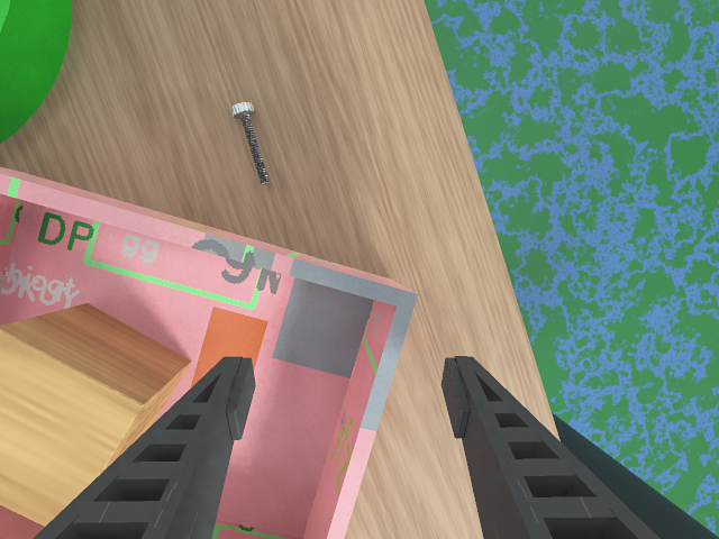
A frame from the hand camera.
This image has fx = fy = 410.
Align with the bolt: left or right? Left.
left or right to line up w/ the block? Left.
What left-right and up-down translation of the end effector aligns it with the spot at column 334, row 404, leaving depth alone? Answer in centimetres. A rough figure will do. Left: 1 cm; down: 4 cm.
